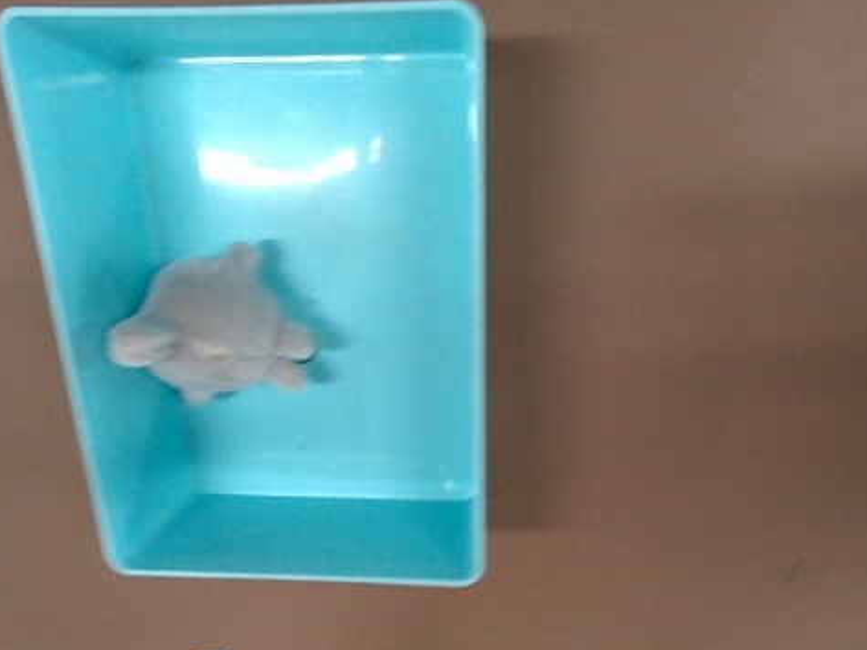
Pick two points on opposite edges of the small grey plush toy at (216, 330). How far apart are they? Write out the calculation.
True size: about 10.2 cm
Edge pixels: (112, 360), (280, 312)
Size in pixels = sqrt((280 - 112)^2 + (360 - 312)^2) = 175 px
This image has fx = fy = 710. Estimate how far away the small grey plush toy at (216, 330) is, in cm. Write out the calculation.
Depth = focal length * true size / size in pixels = 710 * 10.2 / 175 = 41.4 cm
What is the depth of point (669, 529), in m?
0.54
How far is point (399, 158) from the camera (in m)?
0.45
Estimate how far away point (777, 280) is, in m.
0.47
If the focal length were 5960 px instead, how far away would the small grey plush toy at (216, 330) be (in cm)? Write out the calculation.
Depth = focal length * true size / size in pixels = 5960 * 10.2 / 175 = 347.4 cm
